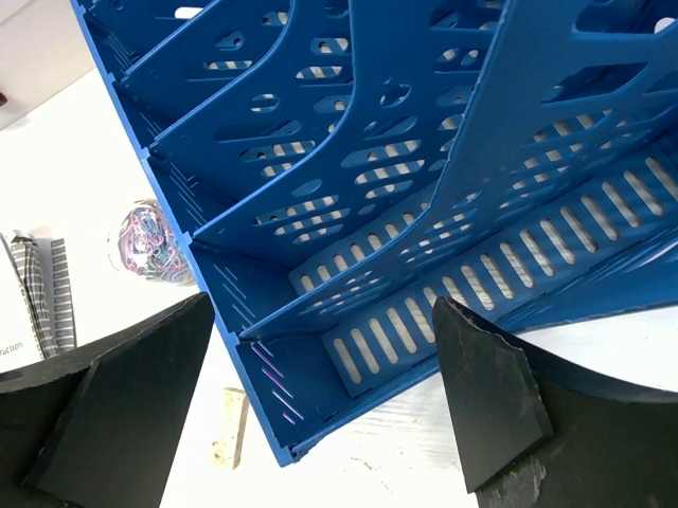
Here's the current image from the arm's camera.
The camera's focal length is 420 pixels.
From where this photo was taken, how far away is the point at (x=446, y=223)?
18 cm
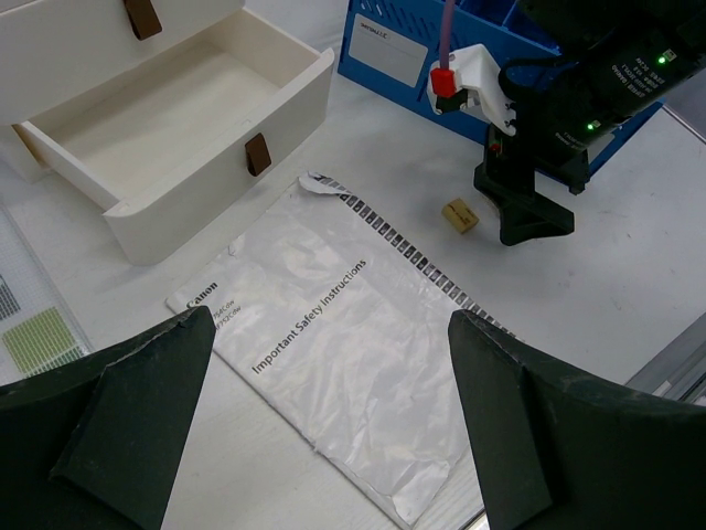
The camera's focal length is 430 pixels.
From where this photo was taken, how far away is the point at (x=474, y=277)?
42 cm
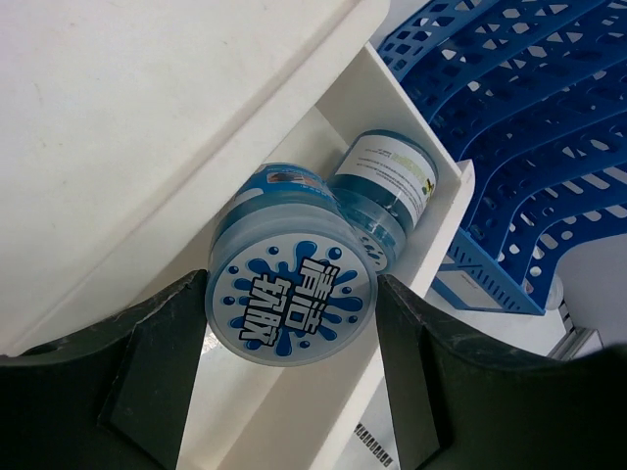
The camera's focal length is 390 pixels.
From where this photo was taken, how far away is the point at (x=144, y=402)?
9 cm
